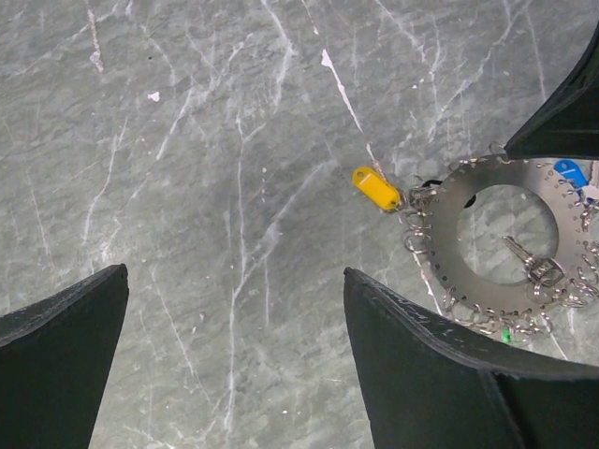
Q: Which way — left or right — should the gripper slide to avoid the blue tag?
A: left
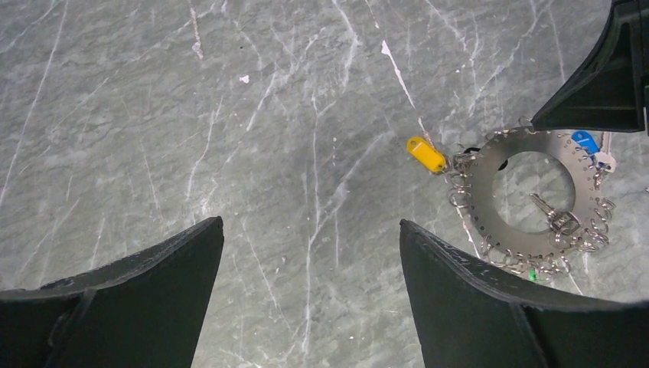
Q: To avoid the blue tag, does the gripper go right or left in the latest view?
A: left
